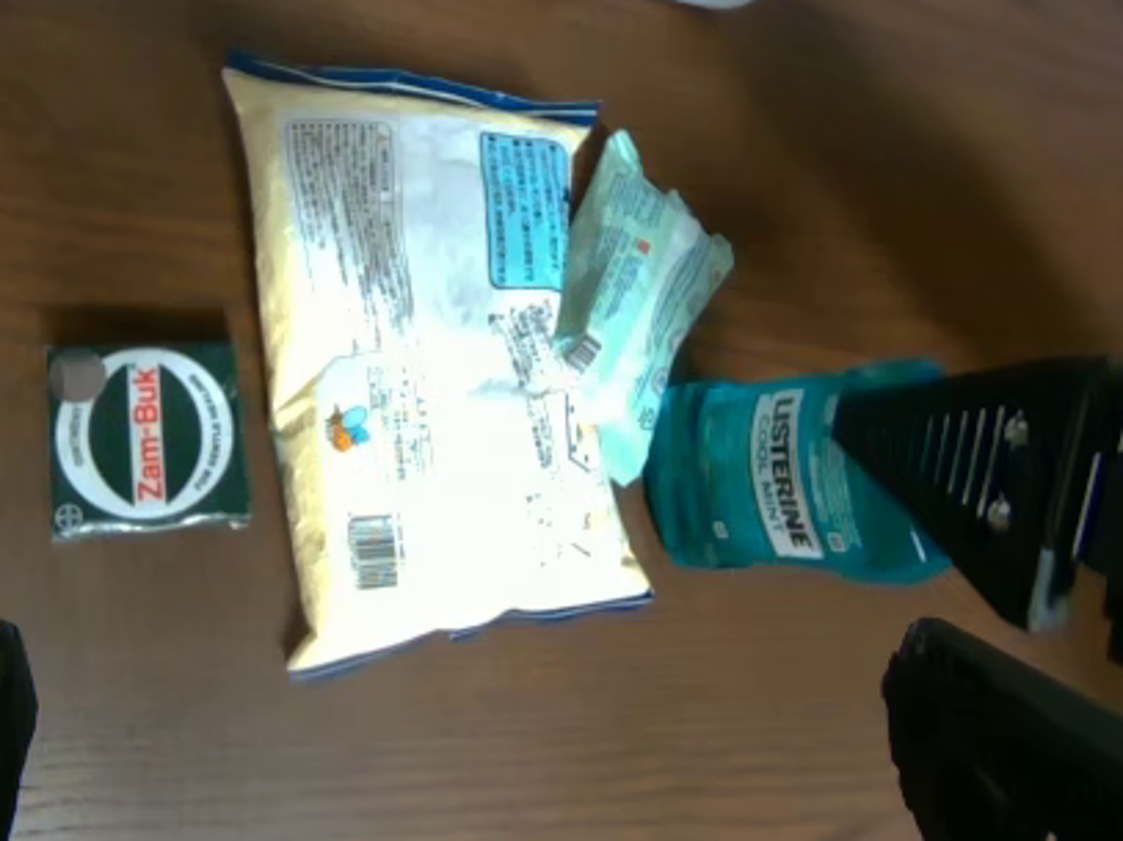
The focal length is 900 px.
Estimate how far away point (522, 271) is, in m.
0.292
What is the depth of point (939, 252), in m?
0.465
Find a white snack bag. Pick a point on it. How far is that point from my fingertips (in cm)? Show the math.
Where the fingertips would meet: pixel (443, 674), depth ≈ 9.5 cm
White snack bag: pixel (440, 467), depth ≈ 30.6 cm
Ahead = object depth − fingertip depth = 30.6 − 9.5 = 21.1 cm
Right of the fingertips ≈ -0.3 cm
Down from the fingertips ≈ 0.4 cm
Straight-line distance = √(ahead² + right² + down²) = √(21.1² + (-0.3)² + 0.4²) = 21.1 cm
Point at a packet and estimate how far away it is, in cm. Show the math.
Position in the image: (760, 492)
Edges: (791, 383), (798, 565)
Apparent span = √((798 − 791)² + (565 − 383)²) = 182 px
Real span ≈ 6.3 cm
Depth = focal length × real span / apparent span = 900 × 6.3 / 182 = 31.2 cm
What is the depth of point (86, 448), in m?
0.284
